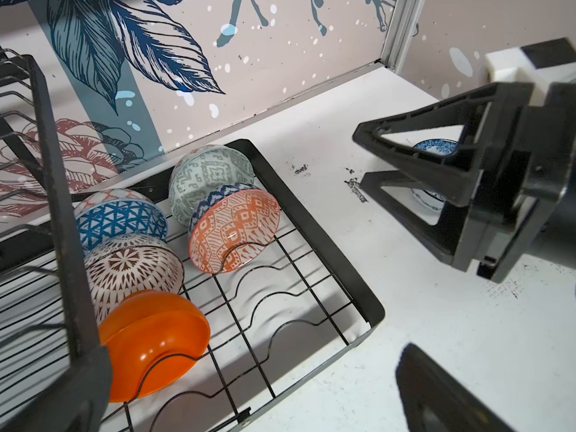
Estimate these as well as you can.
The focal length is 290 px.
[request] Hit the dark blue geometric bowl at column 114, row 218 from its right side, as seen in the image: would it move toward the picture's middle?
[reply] no
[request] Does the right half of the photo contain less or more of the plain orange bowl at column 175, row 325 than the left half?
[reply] less
